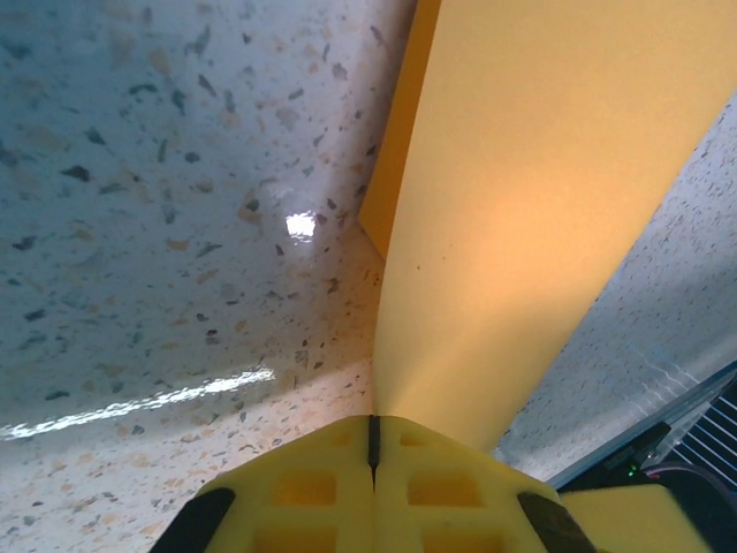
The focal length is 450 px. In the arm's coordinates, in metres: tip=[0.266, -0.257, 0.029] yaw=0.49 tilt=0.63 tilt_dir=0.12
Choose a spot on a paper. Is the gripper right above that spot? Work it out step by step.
Paper: at (541, 207)
Going straight down, the gripper lands at: (330, 380)
Offset right in the picture ≈ 0.056 m
Offset up in the picture ≈ 0.030 m
Picture right, in the arm's axes = (cos(yaw), sin(yaw)) = (cos(0.49), sin(0.49)) = (0.882, 0.471)
Picture up, in the arm's axes = (-sin(yaw), cos(yaw)) = (-0.471, 0.882)
Move = offset right · picture right + offset up · picture up = 0.056 · (0.882, 0.471) + 0.030 · (-0.471, 0.882) = (0.035, 0.053) m
Target = tip + move = (0.266, -0.257) + (0.035, 0.053) = (0.301, -0.204) m
Distance to move = √(0.035² + 0.053²) = 0.064 m
Lined up (within 0.02 m)? 0.064 ≥ 0.02, so no
